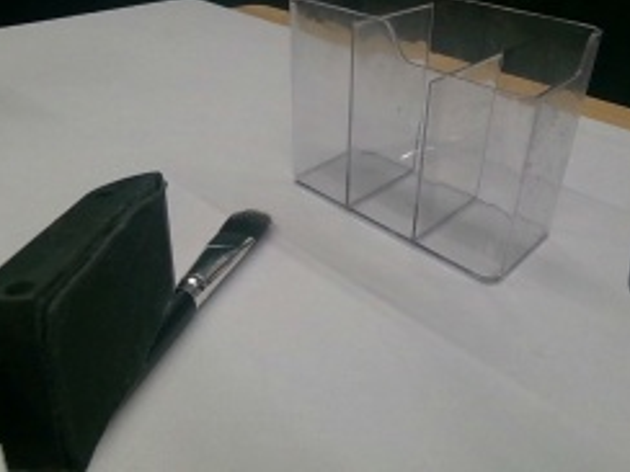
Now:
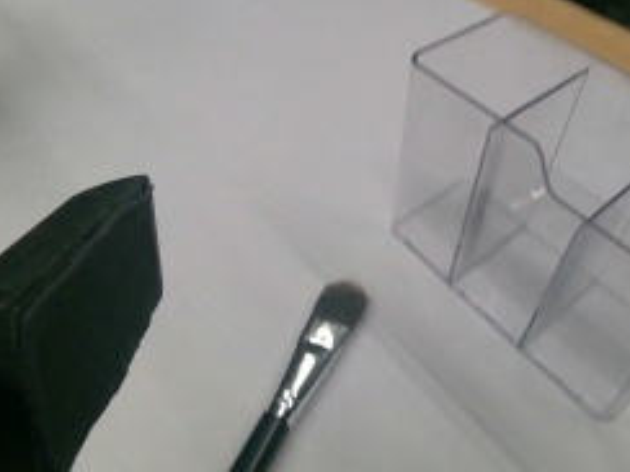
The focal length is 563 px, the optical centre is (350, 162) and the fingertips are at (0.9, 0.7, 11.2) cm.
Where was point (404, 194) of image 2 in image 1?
[298, 155]
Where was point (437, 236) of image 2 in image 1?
[335, 180]
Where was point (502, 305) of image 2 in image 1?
[395, 219]
